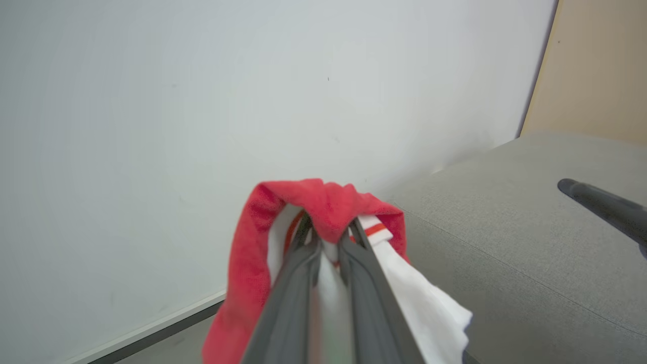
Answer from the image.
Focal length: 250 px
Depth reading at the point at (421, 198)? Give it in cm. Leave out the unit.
59.4
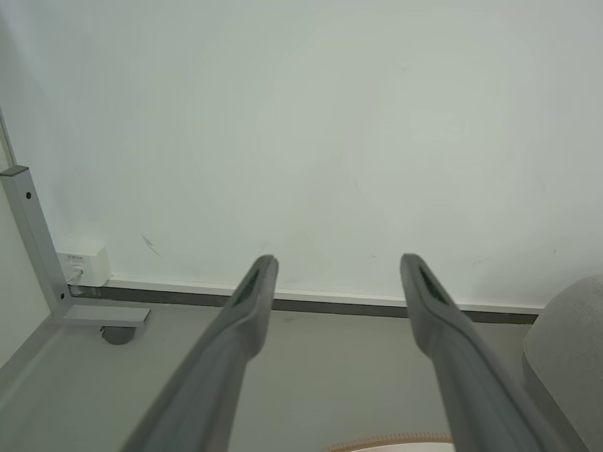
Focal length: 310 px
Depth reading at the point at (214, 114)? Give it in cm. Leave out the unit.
62.0
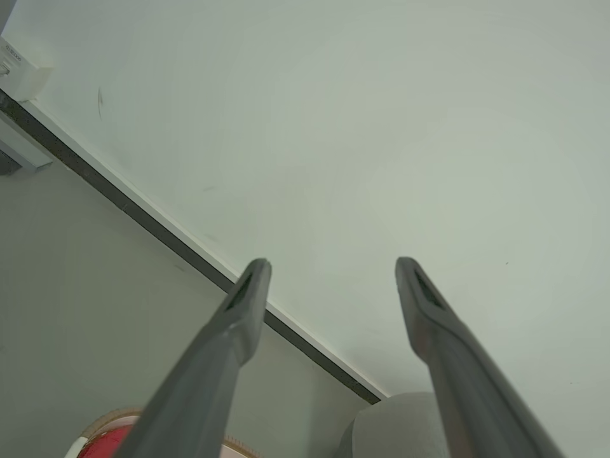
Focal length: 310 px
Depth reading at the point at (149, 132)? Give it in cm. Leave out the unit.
66.7
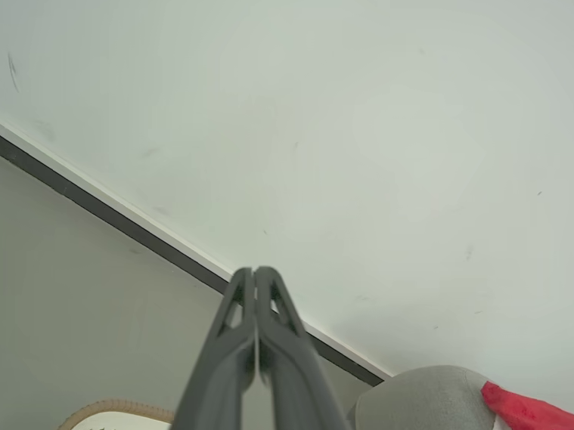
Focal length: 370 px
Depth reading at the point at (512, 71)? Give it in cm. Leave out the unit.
62.4
